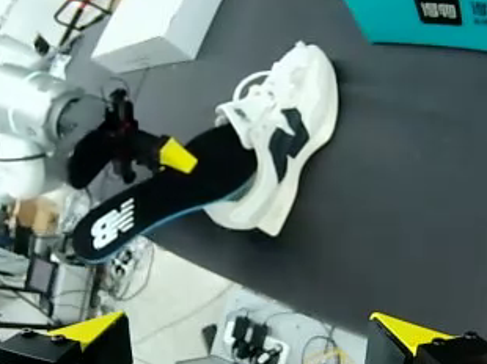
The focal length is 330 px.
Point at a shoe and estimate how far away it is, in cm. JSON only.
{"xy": [281, 113], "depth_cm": 41.7}
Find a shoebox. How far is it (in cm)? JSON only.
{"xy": [159, 24], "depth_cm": 63.0}
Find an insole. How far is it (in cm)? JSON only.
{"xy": [173, 193], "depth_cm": 35.6}
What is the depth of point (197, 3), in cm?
64.1
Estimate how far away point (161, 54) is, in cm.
69.6
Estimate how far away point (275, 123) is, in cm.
41.0
